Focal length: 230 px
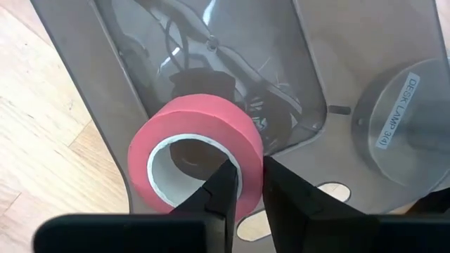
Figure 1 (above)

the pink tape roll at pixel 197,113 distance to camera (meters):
0.090
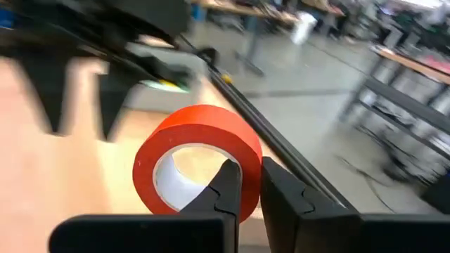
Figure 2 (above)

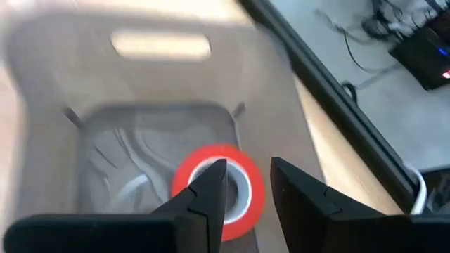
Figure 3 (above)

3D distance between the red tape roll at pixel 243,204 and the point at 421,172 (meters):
0.218
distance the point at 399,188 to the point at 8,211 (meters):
0.305
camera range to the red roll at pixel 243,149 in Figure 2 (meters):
0.095
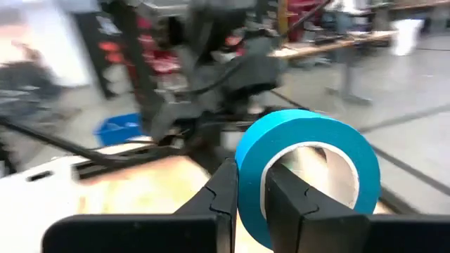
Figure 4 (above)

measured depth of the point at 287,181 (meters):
0.078
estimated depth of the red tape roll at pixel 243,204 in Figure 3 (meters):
0.150
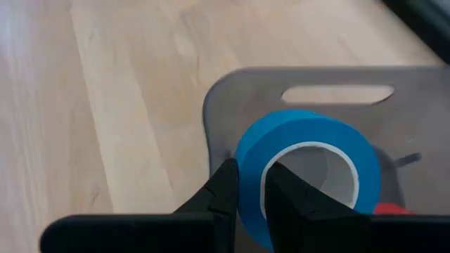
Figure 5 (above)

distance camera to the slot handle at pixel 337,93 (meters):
0.196
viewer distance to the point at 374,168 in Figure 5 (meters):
0.097
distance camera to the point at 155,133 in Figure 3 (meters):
0.182
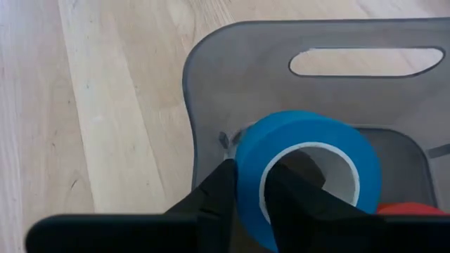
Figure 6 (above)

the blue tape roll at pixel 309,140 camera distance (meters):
0.091
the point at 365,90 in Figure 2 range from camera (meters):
2.357
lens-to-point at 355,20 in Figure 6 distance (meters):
0.179
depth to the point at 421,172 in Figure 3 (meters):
0.241
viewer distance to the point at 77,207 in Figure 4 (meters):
0.493
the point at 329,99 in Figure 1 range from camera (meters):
0.165
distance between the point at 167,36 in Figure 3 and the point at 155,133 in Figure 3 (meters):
0.103
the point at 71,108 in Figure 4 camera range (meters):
4.075
